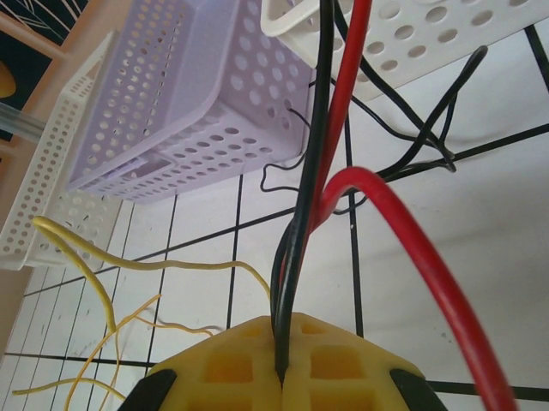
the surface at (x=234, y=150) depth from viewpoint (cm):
23.1
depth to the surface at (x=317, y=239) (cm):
20.3
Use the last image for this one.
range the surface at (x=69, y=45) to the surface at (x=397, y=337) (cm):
70.7
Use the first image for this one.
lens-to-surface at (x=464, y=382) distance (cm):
13.0
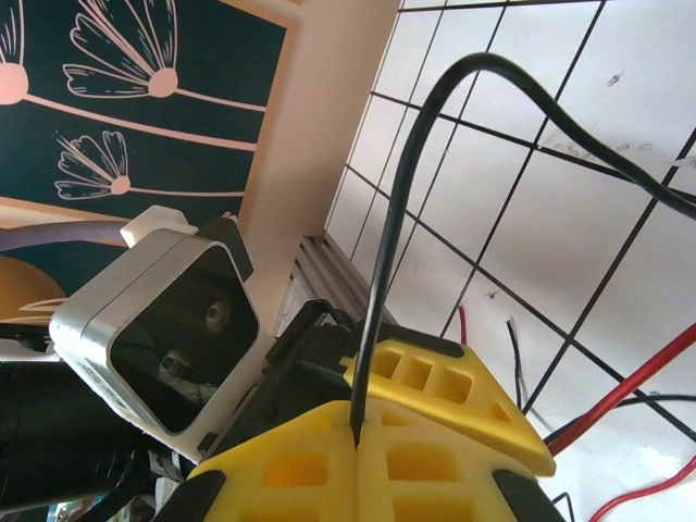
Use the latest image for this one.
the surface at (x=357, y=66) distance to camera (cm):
60.9
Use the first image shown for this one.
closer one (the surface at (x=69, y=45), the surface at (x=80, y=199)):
surface at (x=80, y=199)
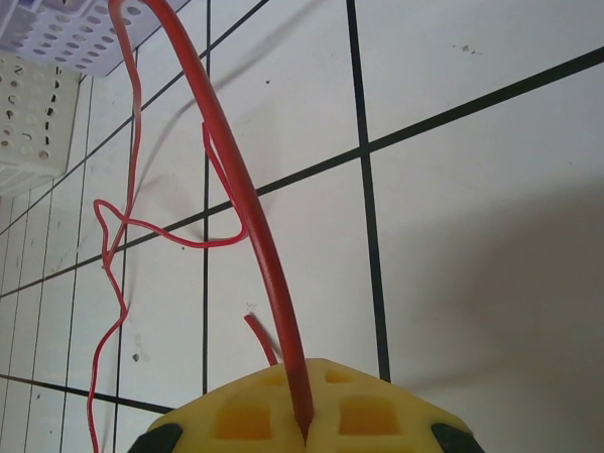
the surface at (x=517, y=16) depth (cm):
11.3
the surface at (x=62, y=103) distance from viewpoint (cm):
39.7
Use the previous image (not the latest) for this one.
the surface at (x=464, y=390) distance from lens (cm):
13.1
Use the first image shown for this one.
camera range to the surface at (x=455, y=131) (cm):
16.7
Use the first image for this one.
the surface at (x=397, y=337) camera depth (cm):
15.3
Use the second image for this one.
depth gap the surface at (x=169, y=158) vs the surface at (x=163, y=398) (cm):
47.0
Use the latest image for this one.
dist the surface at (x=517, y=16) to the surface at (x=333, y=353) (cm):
11.8
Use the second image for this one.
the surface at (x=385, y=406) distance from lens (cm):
8.5
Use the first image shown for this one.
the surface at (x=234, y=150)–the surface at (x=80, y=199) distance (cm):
27.2
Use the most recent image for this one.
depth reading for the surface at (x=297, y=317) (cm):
15.3
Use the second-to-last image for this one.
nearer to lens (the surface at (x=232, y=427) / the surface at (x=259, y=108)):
surface at (x=232, y=427)
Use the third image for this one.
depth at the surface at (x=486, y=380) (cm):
10.4
